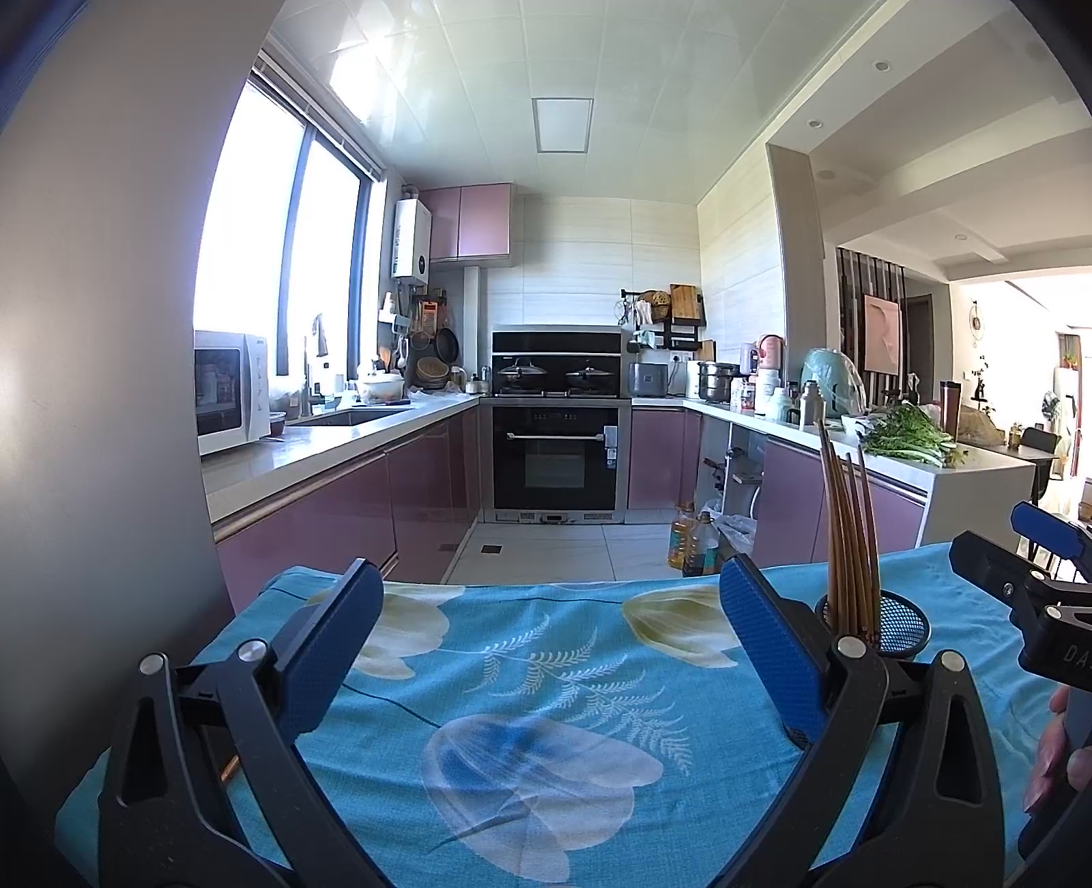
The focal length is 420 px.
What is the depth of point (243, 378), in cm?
71.4
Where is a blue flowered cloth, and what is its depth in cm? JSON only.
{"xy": [581, 735], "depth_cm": 23.6}
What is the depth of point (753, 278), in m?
2.02
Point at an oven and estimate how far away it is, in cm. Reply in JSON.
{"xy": [559, 454], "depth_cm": 254.7}
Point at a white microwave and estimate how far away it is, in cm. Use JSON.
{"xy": [229, 362], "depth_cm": 66.9}
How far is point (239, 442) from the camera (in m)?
0.72
